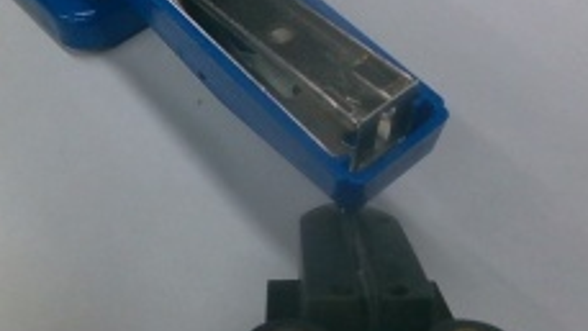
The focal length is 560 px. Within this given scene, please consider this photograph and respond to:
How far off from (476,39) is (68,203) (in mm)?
111

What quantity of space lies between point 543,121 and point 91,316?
0.12m

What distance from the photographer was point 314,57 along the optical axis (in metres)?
0.10

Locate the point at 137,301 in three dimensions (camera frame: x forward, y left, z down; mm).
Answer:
(115, 33, 28)

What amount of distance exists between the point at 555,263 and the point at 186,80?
0.10 metres

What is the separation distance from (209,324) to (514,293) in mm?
65

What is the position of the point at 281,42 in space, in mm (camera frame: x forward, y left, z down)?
(102, 2, -22)

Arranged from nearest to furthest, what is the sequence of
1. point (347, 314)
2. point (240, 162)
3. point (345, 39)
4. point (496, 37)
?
point (347, 314)
point (345, 39)
point (240, 162)
point (496, 37)

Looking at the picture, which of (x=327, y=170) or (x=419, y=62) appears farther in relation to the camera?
(x=419, y=62)

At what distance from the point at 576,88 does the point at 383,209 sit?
6.2cm

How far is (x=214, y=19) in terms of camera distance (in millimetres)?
108

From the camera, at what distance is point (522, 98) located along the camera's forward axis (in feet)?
0.47

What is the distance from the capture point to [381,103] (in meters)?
0.09

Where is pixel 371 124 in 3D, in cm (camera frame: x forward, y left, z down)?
(9.1, -1.2, -0.6)

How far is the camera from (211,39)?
107 millimetres

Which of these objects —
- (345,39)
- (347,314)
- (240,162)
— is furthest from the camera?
(240,162)

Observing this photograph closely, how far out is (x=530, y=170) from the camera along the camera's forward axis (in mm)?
132

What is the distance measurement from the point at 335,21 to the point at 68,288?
0.251 feet

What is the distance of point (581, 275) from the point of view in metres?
0.12

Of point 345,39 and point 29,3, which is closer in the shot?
point 345,39

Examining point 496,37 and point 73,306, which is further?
point 496,37

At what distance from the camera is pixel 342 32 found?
10.2cm

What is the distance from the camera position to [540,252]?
0.399ft
